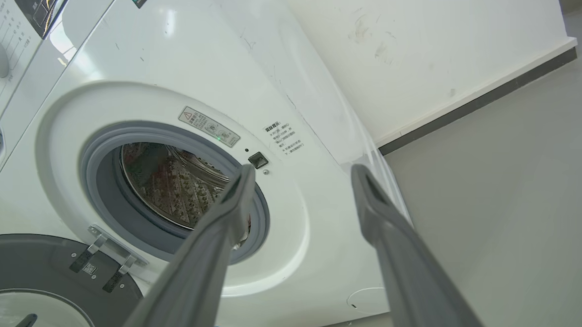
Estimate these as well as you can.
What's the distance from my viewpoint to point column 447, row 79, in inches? 31.2in
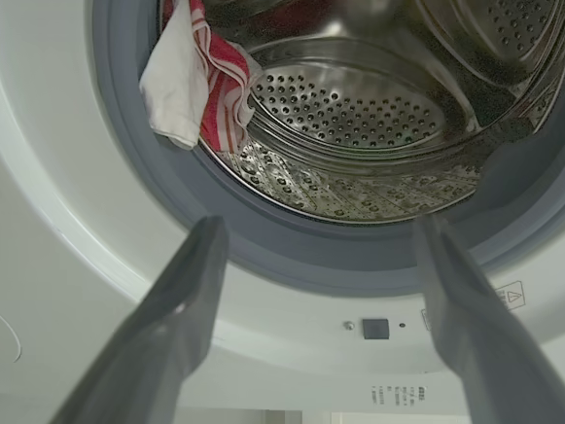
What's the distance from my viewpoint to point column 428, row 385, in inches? 15.5in
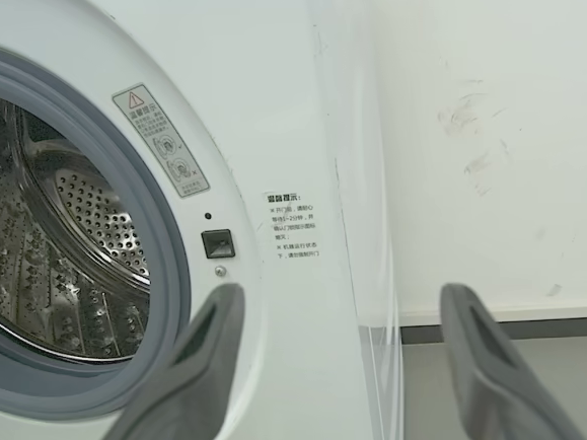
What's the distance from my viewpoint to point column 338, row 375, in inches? 15.0in
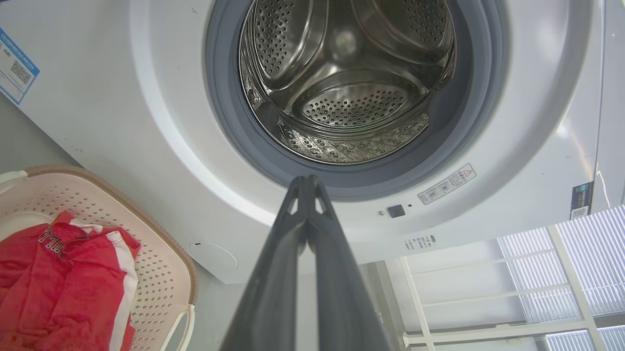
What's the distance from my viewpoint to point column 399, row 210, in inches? 15.1in
